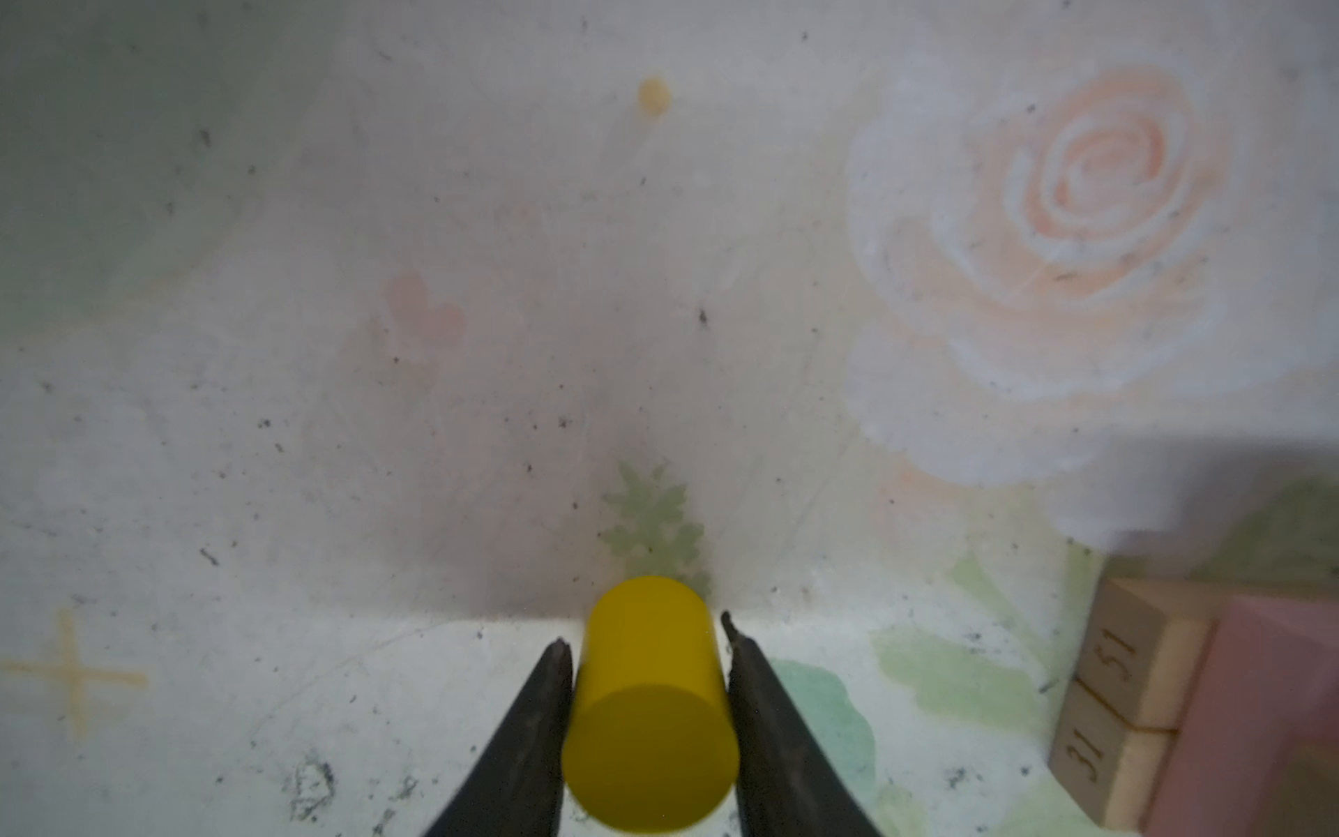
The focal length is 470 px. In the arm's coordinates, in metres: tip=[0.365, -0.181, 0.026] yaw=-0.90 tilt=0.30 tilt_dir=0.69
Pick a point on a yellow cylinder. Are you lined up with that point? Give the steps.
Yellow cylinder: at (651, 695)
Spot straight below the gripper: (648, 675)
Gap right in the picture ≈ 0.001 m
Gap up in the picture ≈ 0.009 m (as if seen from straight overhead; perspective puts the point's pixel below the landing spot)
Picture right, in the arm's axes = (cos(yaw), sin(yaw)) = (cos(-0.90), sin(-0.90)) = (0.622, -0.783)
Picture up, in the arm's axes = (-sin(yaw), cos(yaw)) = (0.783, 0.622)
Move = gap right * picture right + gap up * picture up = 0.001 * (0.622, -0.783) + 0.009 * (0.783, 0.622) = (0.008, 0.005) m
Goal = tip + move = (0.365, -0.181) + (0.008, 0.005) = (0.373, -0.176) m
Distance to move = sqrt(0.008^2 + 0.005^2) = 0.009 m
Lined up (within 0.02 m)? 0.009 < 0.02, so yes
